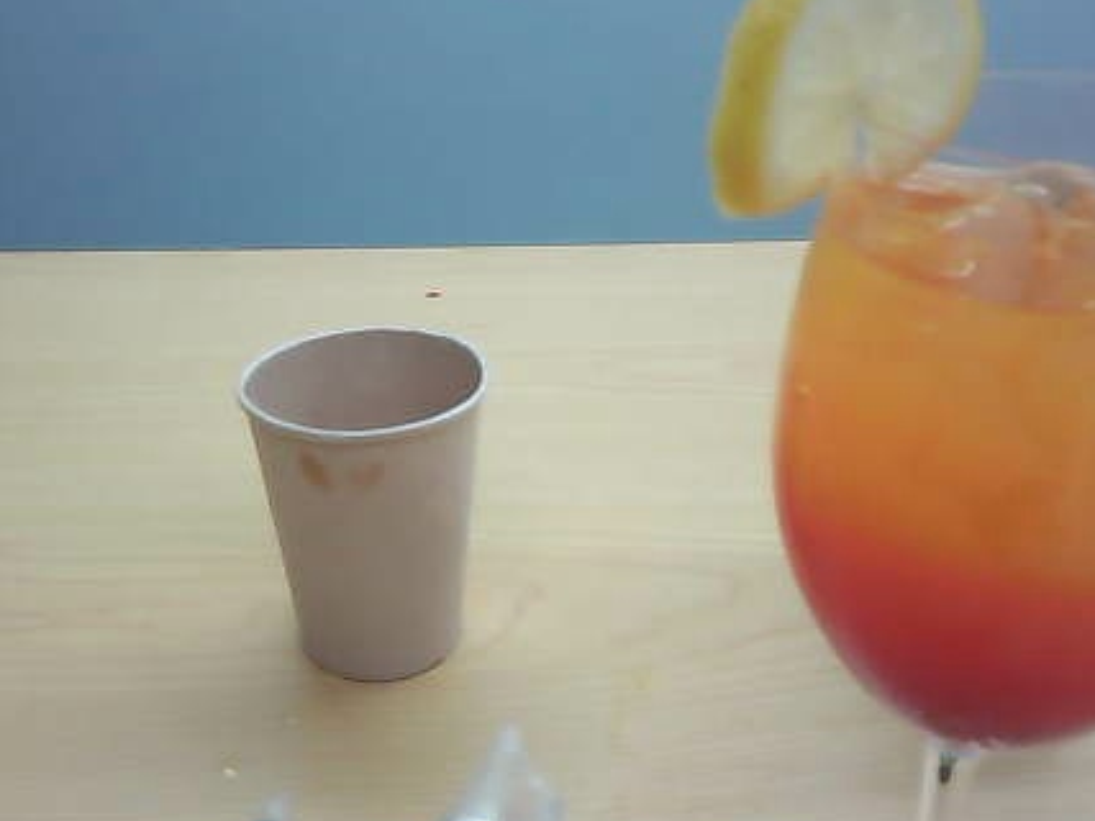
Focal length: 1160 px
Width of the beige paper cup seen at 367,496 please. 60 millimeters.
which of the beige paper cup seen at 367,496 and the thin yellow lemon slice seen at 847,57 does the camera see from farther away The beige paper cup.
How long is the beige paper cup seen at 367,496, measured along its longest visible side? 111 millimeters.
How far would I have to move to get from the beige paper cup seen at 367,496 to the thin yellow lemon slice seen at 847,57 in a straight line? 192 millimeters.
